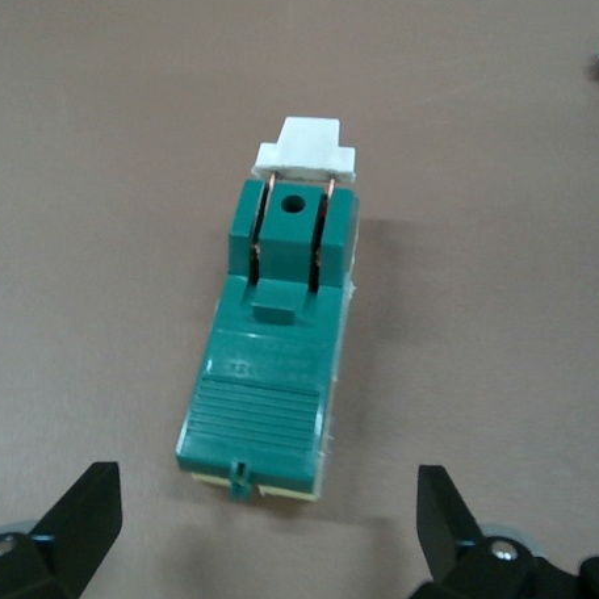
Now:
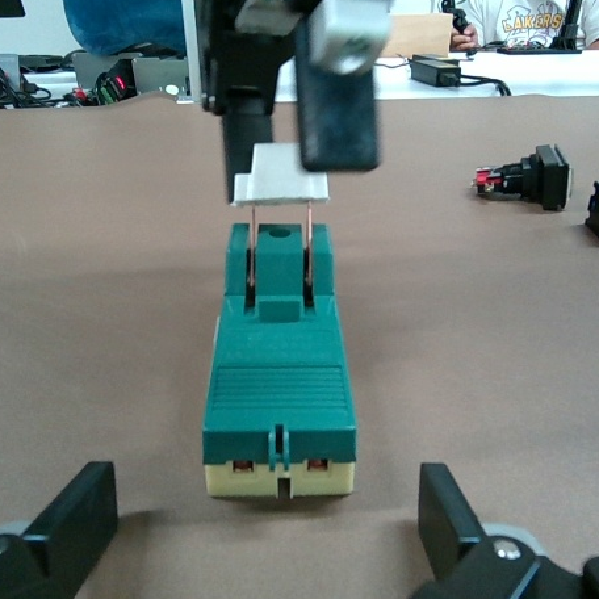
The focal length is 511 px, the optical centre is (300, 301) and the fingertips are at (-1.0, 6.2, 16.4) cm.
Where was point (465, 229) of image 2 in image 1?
[565, 137]
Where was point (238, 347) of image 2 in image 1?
[226, 353]
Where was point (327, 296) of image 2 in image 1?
[333, 288]
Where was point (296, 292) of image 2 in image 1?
[301, 279]
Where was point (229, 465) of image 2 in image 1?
[203, 475]
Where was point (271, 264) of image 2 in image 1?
[276, 249]
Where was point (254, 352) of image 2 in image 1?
[239, 363]
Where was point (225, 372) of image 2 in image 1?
[207, 385]
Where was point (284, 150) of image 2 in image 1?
[315, 124]
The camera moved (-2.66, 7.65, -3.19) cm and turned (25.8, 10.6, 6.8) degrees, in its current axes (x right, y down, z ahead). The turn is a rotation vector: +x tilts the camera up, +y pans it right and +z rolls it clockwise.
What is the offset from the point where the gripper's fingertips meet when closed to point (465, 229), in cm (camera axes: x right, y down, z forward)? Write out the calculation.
Same point in image 1: (565, 137)
Lens distortion: small
Without the rotation = (565, 137) rotated by (-25.8, -10.6, -6.8) degrees = (439, 354)
Shift in y = 354 - 229 = 125 px
Pixels from centre = 354 - 301 = 53 px
Depth = (focal length * move down - pixels from centre * move ahead) / shift = (511 * 7.65 - 53 * (-3.19)) / 125 = (3909.15 - (-169.07)) / 125 = 4078.22 / 125 = 32.6 cm
Right of the camera = (x - centre x) * depth / focal length = (465 - 300) * 32.6 / 511 = 10.5 cm
Down from the camera = (y - centre y) * depth / focal length = (229 - 301) * 32.6 / 511 = -4.6 cm
Offset = (right, down, depth) - fingertips = (10.5, -4.6, 32.6) - (-1.0, 6.2, 16.4) = (11.5, -10.8, 16.2) cm
Between the fingers? no
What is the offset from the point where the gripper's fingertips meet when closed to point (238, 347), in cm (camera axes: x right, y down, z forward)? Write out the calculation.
Same point in image 1: (226, 353)
Lens distortion: small
Without the rotation = (226, 353) rotated by (-25.8, -10.6, -6.8) degrees = (126, 643)
Shift in y = 643 - 347 = 296 px
Pixels from centre = 643 - 301 = 342 px
Depth = (focal length * move down - pixels from centre * move ahead) / shift = (511 * 7.65 - 342 * (-3.19)) / 296 = (3909.15 - (-1090.98)) / 296 = 5000.13 / 296 = 16.9 cm
Right of the camera = (x - centre x) * depth / focal length = (238 - 300) * 16.9 / 511 = -2.1 cm
Down from the camera = (y - centre y) * depth / focal length = (347 - 301) * 16.9 / 511 = 1.5 cm
Offset = (right, down, depth) - fingertips = (-2.1, 1.5, 16.9) - (-1.0, 6.2, 16.4) = (-1.1, -4.7, 0.5) cm
Between the fingers? no
